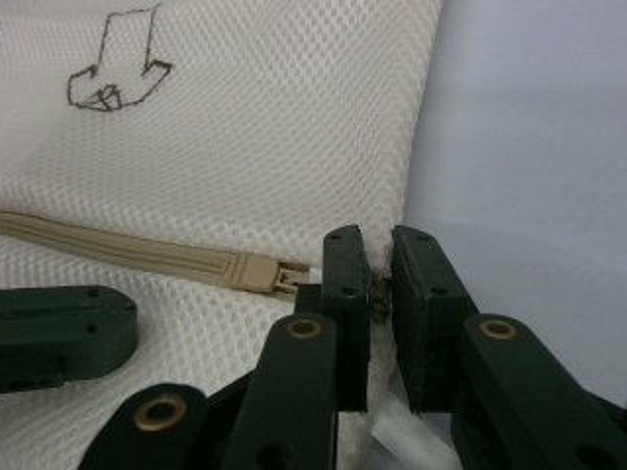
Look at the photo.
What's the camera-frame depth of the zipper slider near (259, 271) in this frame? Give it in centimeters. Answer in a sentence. Relative to the camera, the zipper slider near (259, 271) sits at a depth of 10.4 centimeters.
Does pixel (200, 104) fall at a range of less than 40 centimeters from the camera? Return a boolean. True
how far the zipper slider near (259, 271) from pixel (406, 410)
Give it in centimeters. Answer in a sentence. In the real scene, the zipper slider near (259, 271) and pixel (406, 410) are separated by 4.5 centimeters, point to point.
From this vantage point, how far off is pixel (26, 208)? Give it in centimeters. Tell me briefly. The camera sees pixel (26, 208) at a depth of 16.7 centimeters.
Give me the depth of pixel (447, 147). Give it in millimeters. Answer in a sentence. Seen from the camera, pixel (447, 147) lies at a depth of 126 millimeters.
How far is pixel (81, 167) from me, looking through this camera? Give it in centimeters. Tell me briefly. The depth of pixel (81, 167) is 16.9 centimeters.
